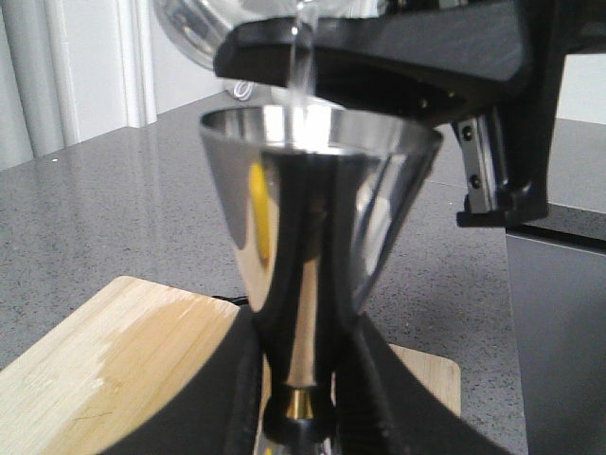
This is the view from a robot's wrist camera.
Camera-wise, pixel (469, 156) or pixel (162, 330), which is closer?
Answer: Pixel (469, 156) is closer.
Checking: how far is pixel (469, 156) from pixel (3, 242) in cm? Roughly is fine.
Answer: Approximately 47 centimetres.
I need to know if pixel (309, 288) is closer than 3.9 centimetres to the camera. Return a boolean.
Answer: False
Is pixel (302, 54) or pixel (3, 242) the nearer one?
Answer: Looks like pixel (302, 54).
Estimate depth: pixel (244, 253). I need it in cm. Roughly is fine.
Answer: Approximately 9 centimetres.
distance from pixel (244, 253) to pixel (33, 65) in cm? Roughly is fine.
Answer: It's about 68 centimetres.
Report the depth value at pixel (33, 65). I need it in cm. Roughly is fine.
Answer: Maybe 63 centimetres.
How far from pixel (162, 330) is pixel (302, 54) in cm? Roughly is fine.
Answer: Looks like 28 centimetres.
